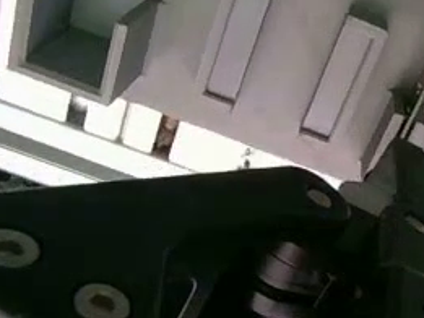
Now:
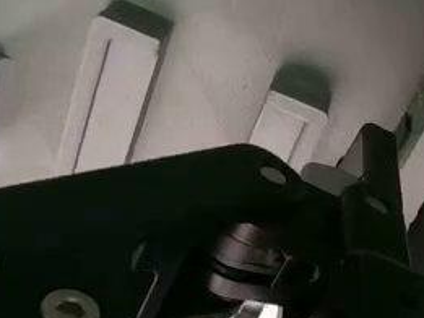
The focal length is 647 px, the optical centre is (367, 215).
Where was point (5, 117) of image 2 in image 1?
[159, 47]
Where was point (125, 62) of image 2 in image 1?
[249, 0]
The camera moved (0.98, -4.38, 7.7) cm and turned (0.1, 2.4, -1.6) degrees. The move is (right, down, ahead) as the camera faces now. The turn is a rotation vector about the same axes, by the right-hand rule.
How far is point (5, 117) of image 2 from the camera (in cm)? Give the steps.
Match in image 1: (159, 47)
Lens distortion: too large to triangulate
Depth by eye ≈ 18.6 cm
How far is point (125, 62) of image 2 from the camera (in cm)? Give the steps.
Match in image 1: (249, 0)
Lens distortion: small
Without the rotation = (249, 0) rotated by (-0.1, -2.4, 1.6) degrees = (227, -4)
Shift in x = 227 - 125 = 102 px
Pixels from centre = 227 - 367 = -140 px
Depth = (focal length * move right - pixels from centre * move ahead) / shift = (647 * 0.98 - (-140) * 7.7) / 102 = (634.06 - (-1078)) / 102 = 1712.06 / 102 = 16.8 cm
